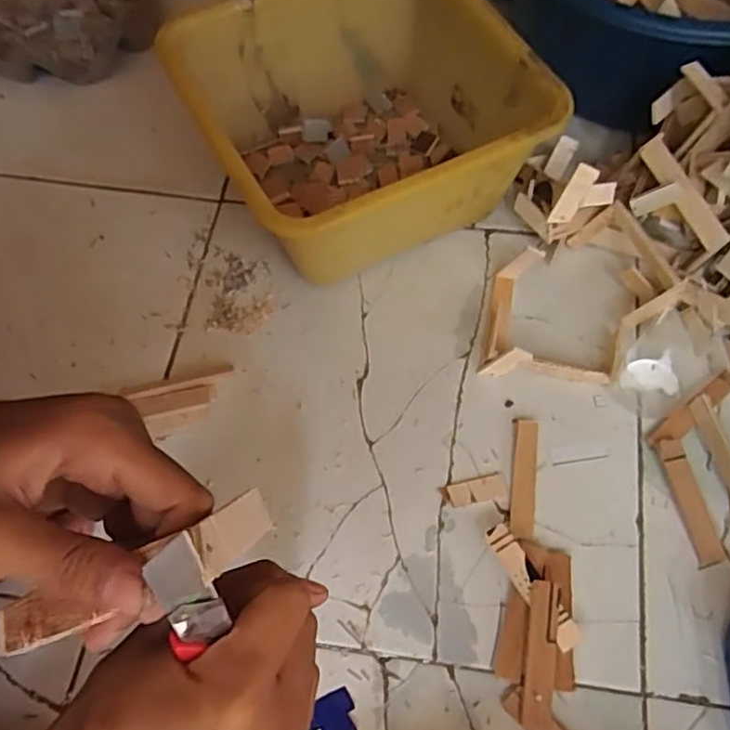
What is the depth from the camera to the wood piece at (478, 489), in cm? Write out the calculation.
Edges: (441, 491), (506, 490)
Actual size parallel to the image plane ~ 5.1 cm
Apparent size = sqrt((506 - 441)**2 + (491 - 490)**2) = 65 px
Focal length ~ 650 px
Depth = focal length * actual size / apparent size = 650 * 5.1 / 65 = 51.0 cm
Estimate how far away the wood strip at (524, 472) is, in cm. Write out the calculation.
Edges: (525, 418), (521, 539)
Actual size parallel to the image plane ~ 9.6 cm
Apparent size = sqrt((525 - 521)**2 + (539 - 418)**2) = 121 px
Depth = focal length * actual size / apparent size = 650 * 9.6 / 121 = 51.6 cm
